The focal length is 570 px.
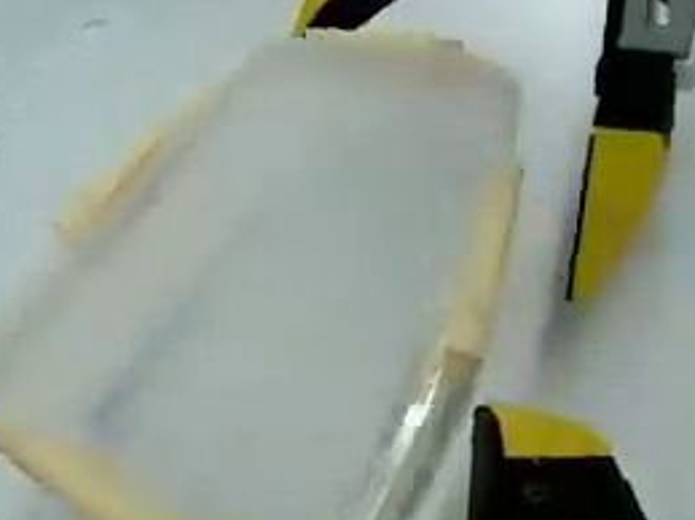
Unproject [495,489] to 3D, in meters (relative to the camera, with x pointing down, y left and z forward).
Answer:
(0.038, -0.026, 0.087)

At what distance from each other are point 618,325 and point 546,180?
0.262 ft

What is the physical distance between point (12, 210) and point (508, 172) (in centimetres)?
25.5

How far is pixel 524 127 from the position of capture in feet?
0.89

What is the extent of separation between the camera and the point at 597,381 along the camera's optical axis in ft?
0.60

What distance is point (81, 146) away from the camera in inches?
11.86

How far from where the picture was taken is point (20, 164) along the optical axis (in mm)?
296

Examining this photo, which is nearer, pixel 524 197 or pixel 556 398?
pixel 556 398

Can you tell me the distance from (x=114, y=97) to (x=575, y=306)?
296 millimetres

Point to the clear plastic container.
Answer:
(275,274)

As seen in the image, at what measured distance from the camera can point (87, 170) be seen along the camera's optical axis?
0.938ft

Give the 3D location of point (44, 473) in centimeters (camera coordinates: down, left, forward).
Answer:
(4.9, 6.0, 10.3)

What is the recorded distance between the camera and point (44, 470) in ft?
0.34

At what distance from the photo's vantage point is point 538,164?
0.25 meters

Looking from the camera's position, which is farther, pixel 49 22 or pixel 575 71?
pixel 49 22

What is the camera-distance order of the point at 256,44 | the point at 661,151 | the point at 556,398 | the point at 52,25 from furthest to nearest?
the point at 52,25, the point at 256,44, the point at 556,398, the point at 661,151

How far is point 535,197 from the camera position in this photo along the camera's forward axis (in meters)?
0.24
